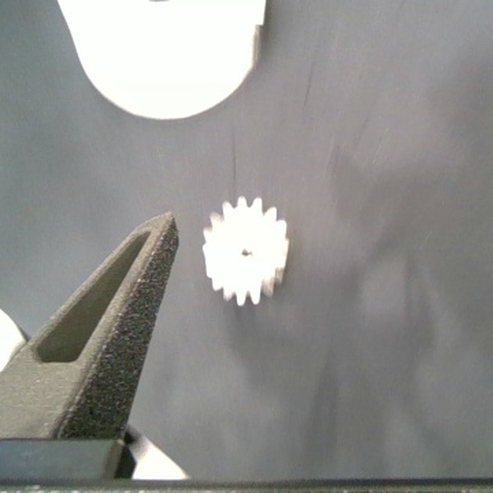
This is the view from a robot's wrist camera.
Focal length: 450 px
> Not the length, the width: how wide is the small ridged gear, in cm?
5 cm
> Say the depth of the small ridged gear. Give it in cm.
28 cm
